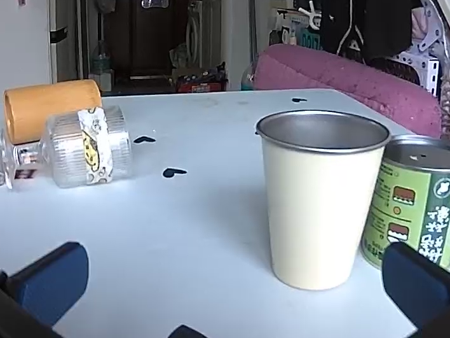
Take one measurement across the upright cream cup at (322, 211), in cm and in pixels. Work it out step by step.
Real size ≈ 12.0 cm
Opposite edges: (322, 110), (322, 290)
Size in the image = 290 - 110 = 180 px
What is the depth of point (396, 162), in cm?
29.5
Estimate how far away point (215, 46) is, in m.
3.415
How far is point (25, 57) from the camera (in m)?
2.470
